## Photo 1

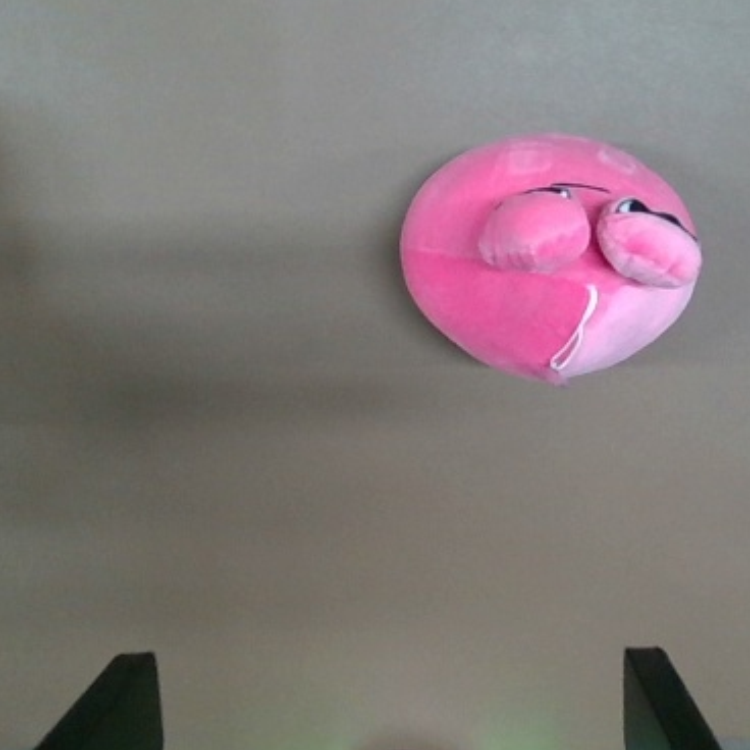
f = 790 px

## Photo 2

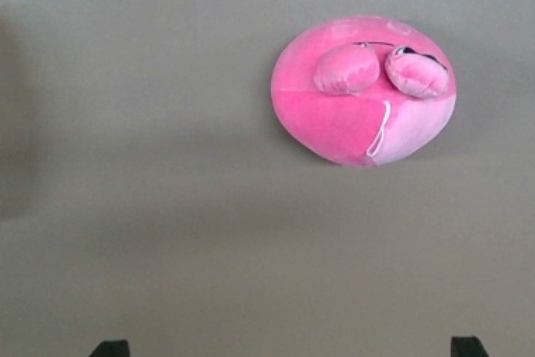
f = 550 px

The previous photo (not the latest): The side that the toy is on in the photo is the right.
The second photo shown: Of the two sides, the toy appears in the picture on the right.
